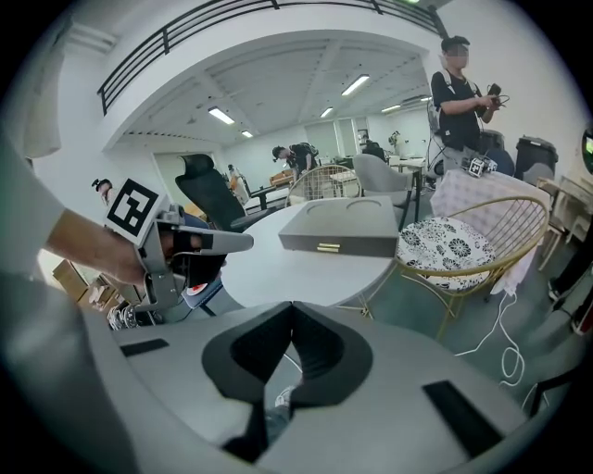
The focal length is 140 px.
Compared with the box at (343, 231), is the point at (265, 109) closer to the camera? no
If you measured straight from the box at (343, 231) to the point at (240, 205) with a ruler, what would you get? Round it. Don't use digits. one hundred seventeen centimetres
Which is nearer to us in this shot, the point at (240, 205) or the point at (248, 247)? the point at (248, 247)
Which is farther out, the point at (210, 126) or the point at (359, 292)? the point at (210, 126)
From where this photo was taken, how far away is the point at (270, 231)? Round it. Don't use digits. forty-six centimetres
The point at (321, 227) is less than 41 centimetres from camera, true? yes
